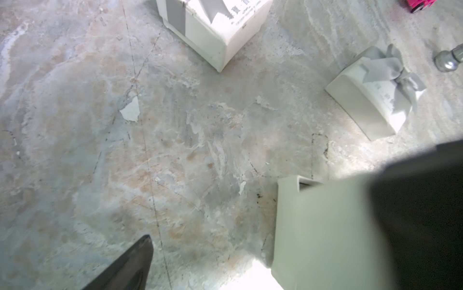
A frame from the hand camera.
[request] Could you tell me how far to the left or right the white lift-off lid box @ (216,34) is from the fingers? Use centimeters. Format: JSON Positive means right.
[reply] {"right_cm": -1.0}
[request] What's the z-distance of the white lift-off lid box @ (216,34) from the camera? Use centimeters. Format: JSON
[reply] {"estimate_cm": 12.8}
[request] Tell me the up/down offset of the white lift-off lid box @ (216,34) relative to the end effector's line of sight in the wrist image. Use centimeters. Format: JSON Count up as positive.
[reply] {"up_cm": 10.5}
